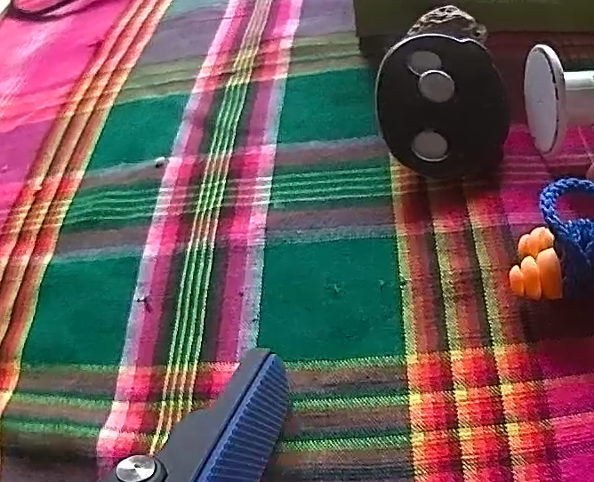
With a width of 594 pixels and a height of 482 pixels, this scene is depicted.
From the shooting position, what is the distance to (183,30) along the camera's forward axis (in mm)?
245

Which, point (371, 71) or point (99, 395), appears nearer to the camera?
point (99, 395)

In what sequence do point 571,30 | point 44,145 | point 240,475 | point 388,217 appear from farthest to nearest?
point 44,145 > point 571,30 > point 388,217 > point 240,475

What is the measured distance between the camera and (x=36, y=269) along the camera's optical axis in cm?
16.9

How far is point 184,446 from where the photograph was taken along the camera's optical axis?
8.9 centimetres

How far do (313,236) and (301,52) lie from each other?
9.3 centimetres

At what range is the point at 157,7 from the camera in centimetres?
26.8

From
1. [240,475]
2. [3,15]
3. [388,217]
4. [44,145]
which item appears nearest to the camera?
[240,475]

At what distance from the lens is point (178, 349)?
0.460 ft

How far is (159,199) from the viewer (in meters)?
0.18

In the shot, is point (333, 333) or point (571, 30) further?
point (571, 30)

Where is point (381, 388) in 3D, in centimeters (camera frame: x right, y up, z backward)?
(1.8, -3.4, -12.2)

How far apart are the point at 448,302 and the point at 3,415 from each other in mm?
130

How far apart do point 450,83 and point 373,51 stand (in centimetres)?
6.6

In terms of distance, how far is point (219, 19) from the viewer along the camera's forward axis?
0.801 feet

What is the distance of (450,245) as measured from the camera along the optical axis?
0.14m

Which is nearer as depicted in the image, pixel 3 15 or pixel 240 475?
pixel 240 475

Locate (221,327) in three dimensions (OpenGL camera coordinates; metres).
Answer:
(-0.020, -0.022, -0.141)

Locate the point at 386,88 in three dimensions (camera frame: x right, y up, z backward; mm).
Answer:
(25, 44, -154)

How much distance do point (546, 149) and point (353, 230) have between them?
6.1cm

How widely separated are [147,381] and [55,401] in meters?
0.03

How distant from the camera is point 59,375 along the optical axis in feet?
0.47

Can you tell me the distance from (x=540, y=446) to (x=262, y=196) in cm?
10.5
